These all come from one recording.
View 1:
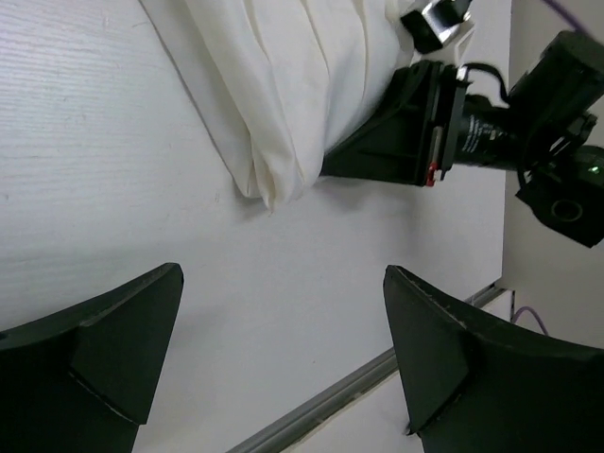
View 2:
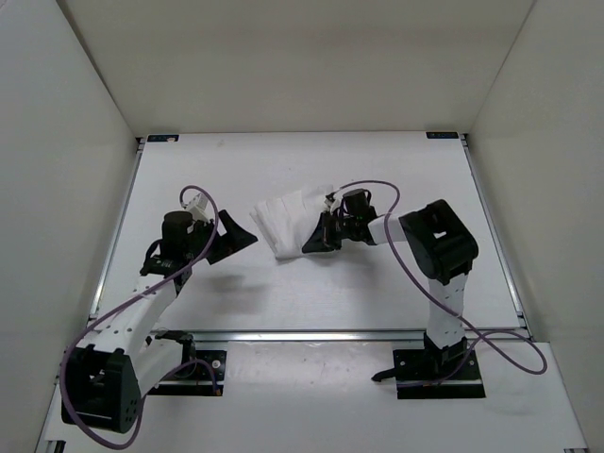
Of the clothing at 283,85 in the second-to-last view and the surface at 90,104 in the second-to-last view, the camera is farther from the clothing at 283,85 in the second-to-last view.
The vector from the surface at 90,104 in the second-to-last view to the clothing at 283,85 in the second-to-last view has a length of 5 in.
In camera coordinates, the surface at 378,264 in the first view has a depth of 16 in.
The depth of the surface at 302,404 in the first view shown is 14 in.
